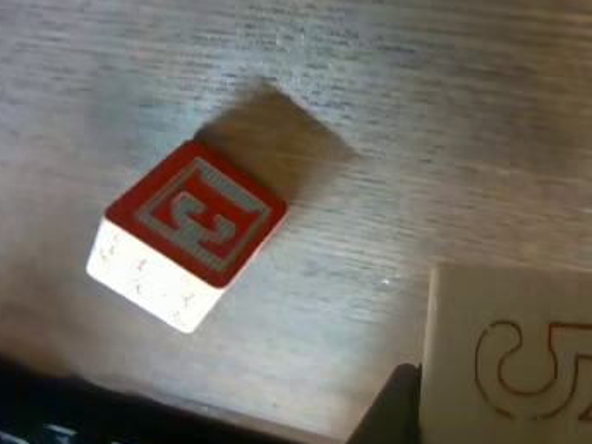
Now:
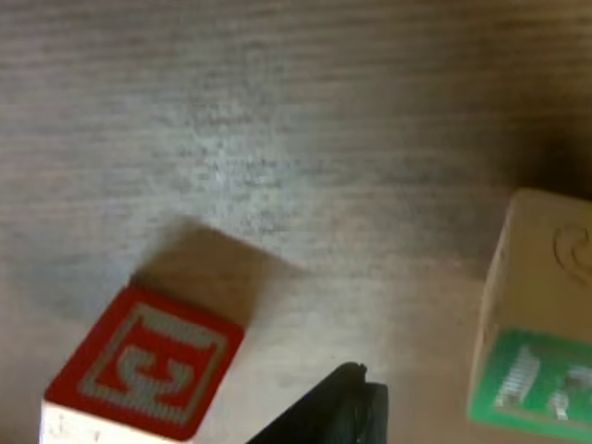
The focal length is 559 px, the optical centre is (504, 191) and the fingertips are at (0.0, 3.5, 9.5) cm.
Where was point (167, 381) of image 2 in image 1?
[212, 231]
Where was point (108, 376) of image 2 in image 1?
[162, 212]
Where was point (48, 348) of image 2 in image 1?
[104, 188]
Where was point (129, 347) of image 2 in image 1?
[183, 192]
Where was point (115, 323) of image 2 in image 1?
[174, 170]
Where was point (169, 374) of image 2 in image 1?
[214, 225]
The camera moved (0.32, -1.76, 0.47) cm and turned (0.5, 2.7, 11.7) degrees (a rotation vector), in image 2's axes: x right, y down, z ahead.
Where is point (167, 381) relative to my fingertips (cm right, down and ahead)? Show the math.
In image 1: (212, 231)
Lens distortion: small
Corrected for the turn = (212, 231) rotated by (-0.5, -2.7, -11.7) degrees = (193, 300)
Disparity in y = 300 - 381 = -81 px
Pixels from centre = 300 - 191 = 109 px
Depth = (focal length * move down - pixels from centre * move ahead) / disparity = (559 * (-1.76) - 109 * 0.47) / (-81) = (-983.84 - 51.23) / (-81) = -1035.07 / (-81) = 12.8 cm
Right of the camera = (x - centre x) * depth / focal length = (167 - 504) * 12.8 / 559 = -7.7 cm
Down from the camera = (y - centre y) * depth / focal length = (381 - 191) * 12.8 / 559 = 4.4 cm
From the fingertips = (right, down, depth) - fingertips = (-7.7, 4.4, 12.8) - (0.0, 3.5, 9.5) = (-7.7, 0.9, 3.3) cm
Between the fingers? no
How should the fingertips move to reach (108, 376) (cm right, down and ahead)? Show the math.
In image 1: (162, 212)
Lens distortion: small
Corrected for the turn = (162, 212) rotated by (-0.5, -2.7, -11.7) degrees = (137, 291)
Disparity in y = 291 - 376 = -85 px
Pixels from centre = 291 - 191 = 100 px
Depth = (focal length * move down - pixels from centre * move ahead) / disparity = (559 * (-1.76) - 100 * 0.47) / (-85) = (-983.84 - 47) / (-85) = -1030.84 / (-85) = 12.1 cm
Right of the camera ≈ -8.7 cm
Down from the camera ≈ 4.1 cm
From the fingertips = (right, down, depth) - fingertips = (-8.7, 4.1, 12.1) - (0.0, 3.5, 9.5) = (-8.7, 0.6, 2.6) cm
Between the fingers? no
